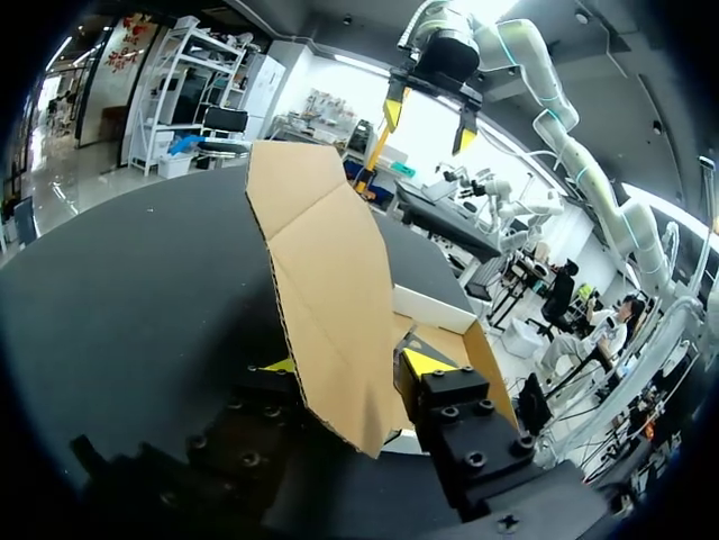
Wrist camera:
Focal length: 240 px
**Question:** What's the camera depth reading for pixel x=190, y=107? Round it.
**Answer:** 190 cm

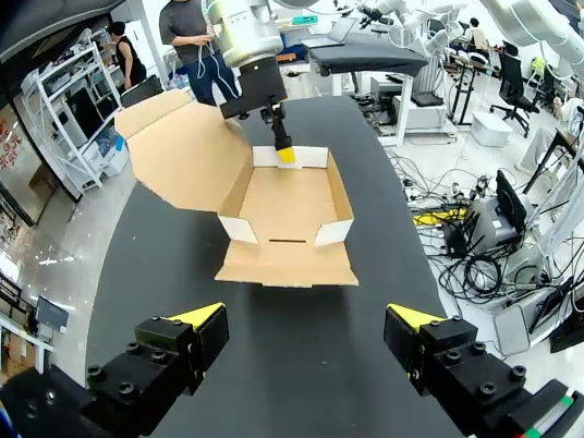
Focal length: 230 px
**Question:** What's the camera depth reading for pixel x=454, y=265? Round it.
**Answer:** 89 cm

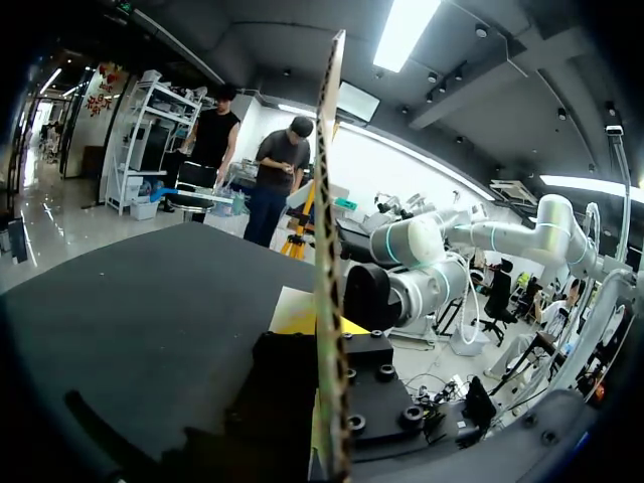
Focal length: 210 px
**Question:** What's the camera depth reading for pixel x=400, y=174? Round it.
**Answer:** 465 cm

